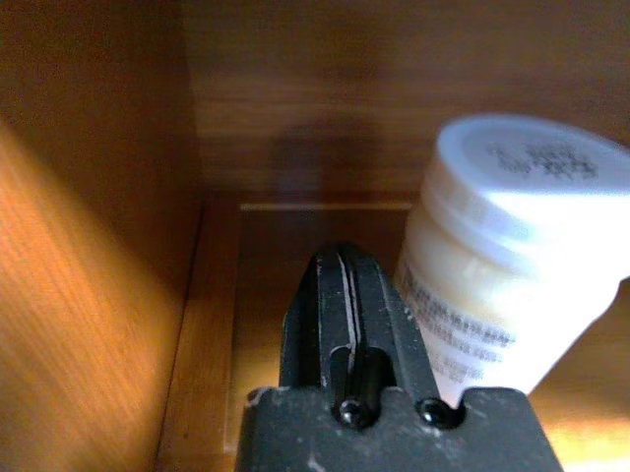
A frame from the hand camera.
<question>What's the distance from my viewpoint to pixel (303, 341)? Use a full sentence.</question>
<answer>Pixel (303, 341) sits 7.2cm from the camera.</answer>
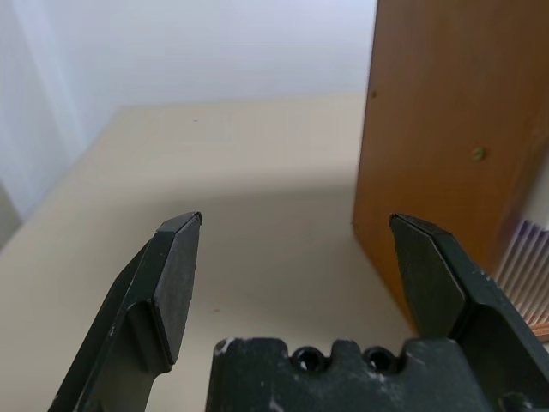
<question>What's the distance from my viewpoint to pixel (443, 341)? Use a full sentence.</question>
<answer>Pixel (443, 341) sits 6.2cm from the camera.</answer>
